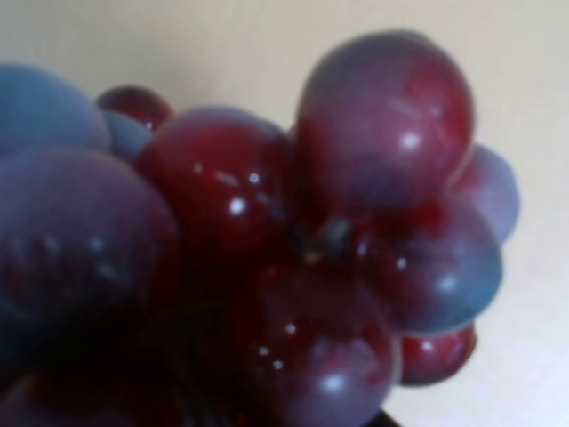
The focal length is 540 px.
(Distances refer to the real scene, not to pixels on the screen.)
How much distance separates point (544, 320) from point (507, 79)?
0.396 ft

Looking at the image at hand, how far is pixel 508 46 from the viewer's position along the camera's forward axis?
10.89 inches

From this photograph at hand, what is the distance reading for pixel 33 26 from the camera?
230mm

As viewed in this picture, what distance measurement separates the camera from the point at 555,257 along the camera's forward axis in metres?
0.274

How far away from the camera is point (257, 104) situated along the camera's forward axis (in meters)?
0.248

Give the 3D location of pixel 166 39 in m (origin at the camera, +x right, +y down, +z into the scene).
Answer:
(-0.054, -0.081, 0.242)

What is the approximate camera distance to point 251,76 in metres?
0.248

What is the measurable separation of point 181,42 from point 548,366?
0.759 ft

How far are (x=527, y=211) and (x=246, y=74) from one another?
0.501 feet

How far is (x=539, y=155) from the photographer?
0.276 metres

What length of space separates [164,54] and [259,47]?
4.2 cm

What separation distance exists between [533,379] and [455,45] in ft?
0.548

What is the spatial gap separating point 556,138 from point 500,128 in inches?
1.24

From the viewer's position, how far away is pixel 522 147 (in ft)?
0.900

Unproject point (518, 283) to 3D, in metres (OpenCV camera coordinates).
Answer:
(0.112, 0.029, 0.269)

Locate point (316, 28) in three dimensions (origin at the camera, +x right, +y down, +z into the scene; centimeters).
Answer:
(1.2, -9.2, 25.6)

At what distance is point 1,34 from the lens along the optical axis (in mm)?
228

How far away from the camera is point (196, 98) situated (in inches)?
9.52
